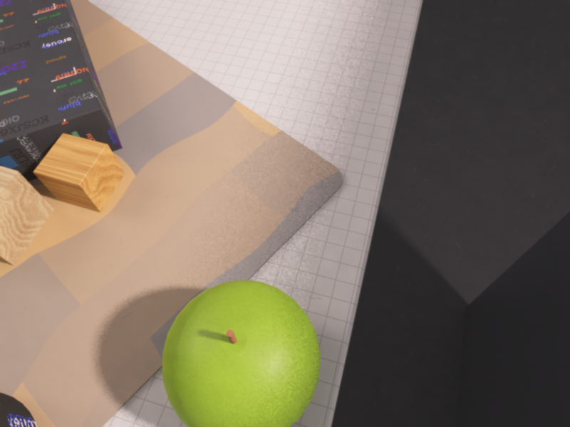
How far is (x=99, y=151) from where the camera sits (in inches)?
9.41

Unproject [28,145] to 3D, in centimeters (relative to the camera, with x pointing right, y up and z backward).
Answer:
(-14.8, 3.9, -24.5)

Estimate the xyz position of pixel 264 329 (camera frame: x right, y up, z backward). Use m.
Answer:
(-0.008, -0.043, -0.158)

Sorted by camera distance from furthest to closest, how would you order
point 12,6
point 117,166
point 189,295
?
1. point 12,6
2. point 117,166
3. point 189,295

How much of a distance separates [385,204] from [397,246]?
0.115 metres

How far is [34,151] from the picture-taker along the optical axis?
0.820ft

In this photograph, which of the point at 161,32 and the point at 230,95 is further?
the point at 161,32

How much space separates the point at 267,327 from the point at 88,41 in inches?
11.49

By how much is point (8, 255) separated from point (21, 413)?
8.7 centimetres

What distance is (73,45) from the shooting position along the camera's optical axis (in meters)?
0.276

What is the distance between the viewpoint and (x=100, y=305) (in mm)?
224

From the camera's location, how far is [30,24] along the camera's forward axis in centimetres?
28.8

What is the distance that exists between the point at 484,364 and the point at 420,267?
10.54 inches

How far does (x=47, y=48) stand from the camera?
274mm

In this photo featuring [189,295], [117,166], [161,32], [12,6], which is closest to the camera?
[189,295]

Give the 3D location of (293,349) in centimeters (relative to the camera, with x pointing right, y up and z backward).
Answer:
(0.3, -5.1, -15.9)

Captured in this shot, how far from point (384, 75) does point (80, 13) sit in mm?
257

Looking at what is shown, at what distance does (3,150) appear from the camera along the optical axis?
9.46 inches

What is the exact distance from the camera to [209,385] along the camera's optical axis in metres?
0.150

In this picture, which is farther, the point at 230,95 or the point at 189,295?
the point at 230,95

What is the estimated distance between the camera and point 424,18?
54.98 inches

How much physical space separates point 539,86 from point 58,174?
136.0 cm
